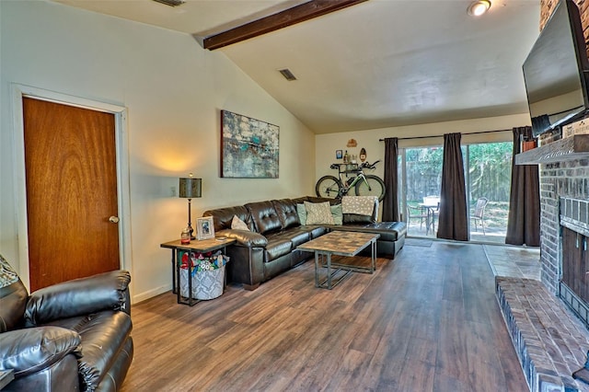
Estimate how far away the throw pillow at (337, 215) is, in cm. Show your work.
Edges: (335, 204), (340, 225)
Real span ≈ 39.2 cm
Span in the image = √((340 − 335)² + (225 − 204)²) = 22 px
Focal length ≈ 290 px
Depth = focal length × real span / span in the image = 290 × 39.2 / 22 = 516.7 cm
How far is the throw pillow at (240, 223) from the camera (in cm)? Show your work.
Edges: (231, 228), (248, 228)
Real span ≈ 24.0 cm
Span in the image = 248 − 231 = 17 px
Depth = focal length × real span / span in the image = 290 × 24.0 / 17 = 409.4 cm
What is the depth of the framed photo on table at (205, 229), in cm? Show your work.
Edges: (205, 216), (204, 239)
Real span ≈ 27.4 cm
Span in the image = √((205 − 204)² + (239 − 216)²) = 23 px
Depth = focal length × real span / span in the image = 290 × 27.4 / 23 = 345.5 cm
